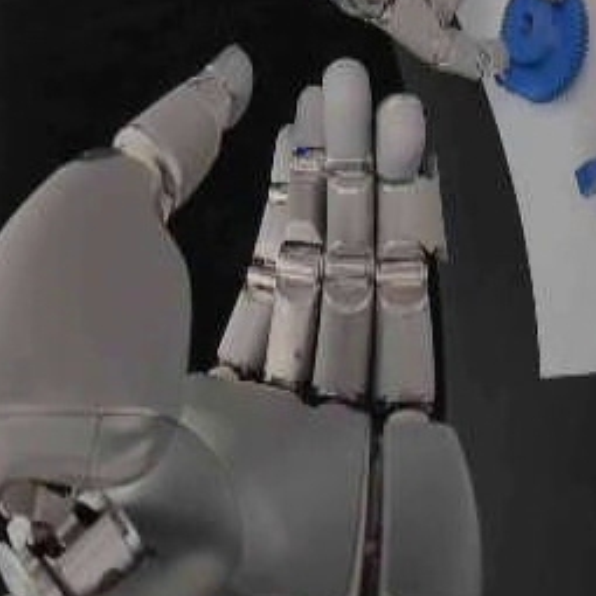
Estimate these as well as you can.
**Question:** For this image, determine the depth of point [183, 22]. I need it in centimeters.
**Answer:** 66.3 cm

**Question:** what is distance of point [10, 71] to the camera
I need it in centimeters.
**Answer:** 65.1 cm

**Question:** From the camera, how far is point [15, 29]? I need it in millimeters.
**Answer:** 666 mm

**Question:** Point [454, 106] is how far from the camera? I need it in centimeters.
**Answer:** 28.9 cm

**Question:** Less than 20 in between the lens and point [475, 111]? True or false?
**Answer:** True

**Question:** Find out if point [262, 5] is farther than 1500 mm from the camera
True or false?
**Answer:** False

